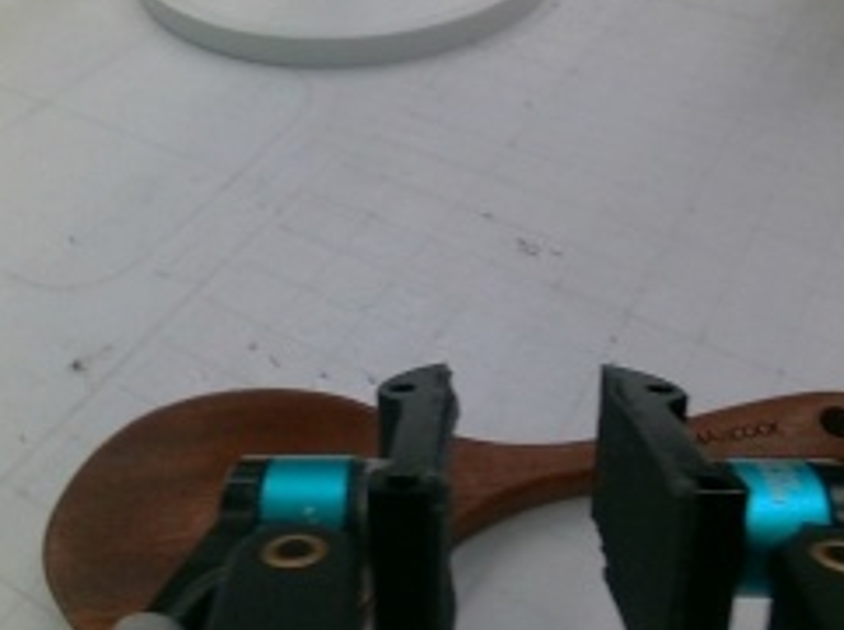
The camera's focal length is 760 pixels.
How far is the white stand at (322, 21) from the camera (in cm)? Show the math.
Actual size: about 15.9 cm
Opposite edges: (159, 21), (516, 21)
Size in pixels = 516 - 159 = 357 px
Depth = focal length * actual size / size in pixels = 760 * 15.9 / 357 = 33.8 cm
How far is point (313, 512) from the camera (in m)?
0.08
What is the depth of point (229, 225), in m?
0.26
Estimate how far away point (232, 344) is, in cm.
23.2
